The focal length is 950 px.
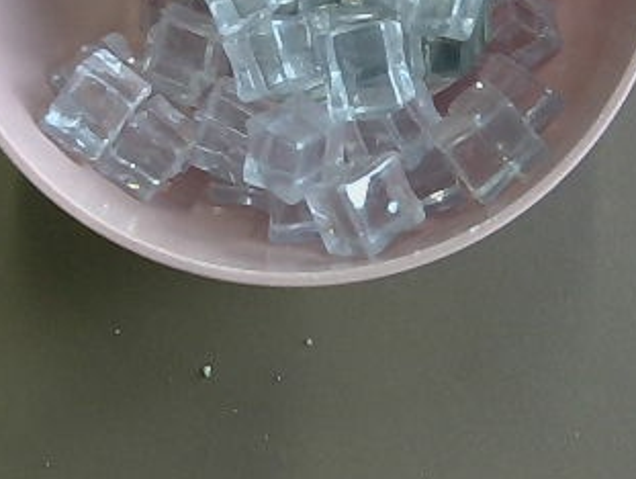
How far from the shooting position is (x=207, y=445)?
13.35 inches

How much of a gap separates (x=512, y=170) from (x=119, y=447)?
0.173 meters

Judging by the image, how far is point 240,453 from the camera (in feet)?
1.111

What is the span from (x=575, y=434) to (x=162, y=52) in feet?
0.627

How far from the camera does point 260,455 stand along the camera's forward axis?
0.338 meters

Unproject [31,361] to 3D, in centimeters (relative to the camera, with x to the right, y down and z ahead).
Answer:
(-10.3, 4.4, 34.3)

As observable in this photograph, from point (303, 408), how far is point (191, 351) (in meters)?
0.045

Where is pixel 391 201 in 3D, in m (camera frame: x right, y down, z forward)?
(0.021, -0.011, 0.266)

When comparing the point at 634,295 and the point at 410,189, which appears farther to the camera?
the point at 634,295

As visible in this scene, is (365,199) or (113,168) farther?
(113,168)

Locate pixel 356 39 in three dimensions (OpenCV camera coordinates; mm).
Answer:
(11, -54, 254)

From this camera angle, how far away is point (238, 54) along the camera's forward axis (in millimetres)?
264

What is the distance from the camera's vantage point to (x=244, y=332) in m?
0.340

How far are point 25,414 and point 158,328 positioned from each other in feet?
0.185

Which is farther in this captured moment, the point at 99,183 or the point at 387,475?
the point at 387,475

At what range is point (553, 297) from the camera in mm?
336

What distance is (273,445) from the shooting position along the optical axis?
1.110ft

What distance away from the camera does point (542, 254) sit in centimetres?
33.7

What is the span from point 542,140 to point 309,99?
0.220 feet

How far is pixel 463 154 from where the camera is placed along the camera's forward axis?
0.267m

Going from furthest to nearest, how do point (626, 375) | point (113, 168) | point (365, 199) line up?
point (626, 375), point (113, 168), point (365, 199)

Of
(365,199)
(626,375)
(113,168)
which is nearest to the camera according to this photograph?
(365,199)

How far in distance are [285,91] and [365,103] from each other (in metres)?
0.023
